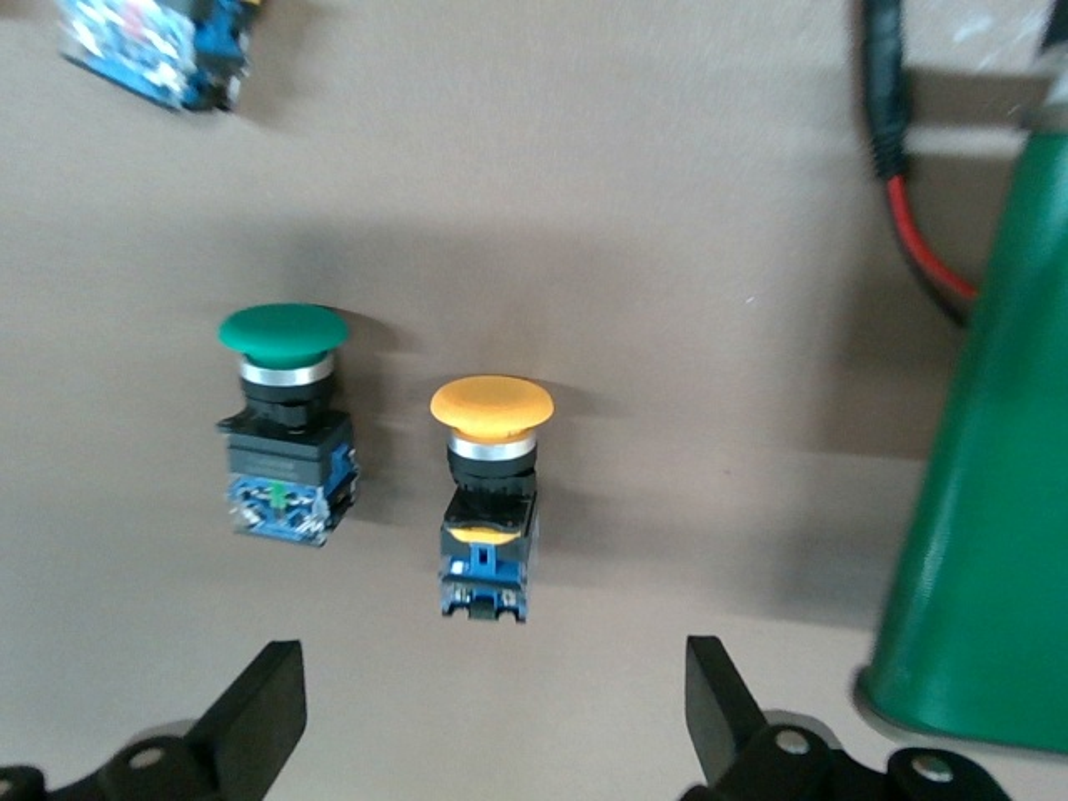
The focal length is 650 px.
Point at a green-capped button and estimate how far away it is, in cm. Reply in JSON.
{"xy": [276, 334], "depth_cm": 20.0}
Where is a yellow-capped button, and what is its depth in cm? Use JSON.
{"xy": [491, 409], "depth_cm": 20.0}
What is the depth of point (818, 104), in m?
0.182
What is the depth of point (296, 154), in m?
0.204
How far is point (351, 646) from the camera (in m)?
0.274
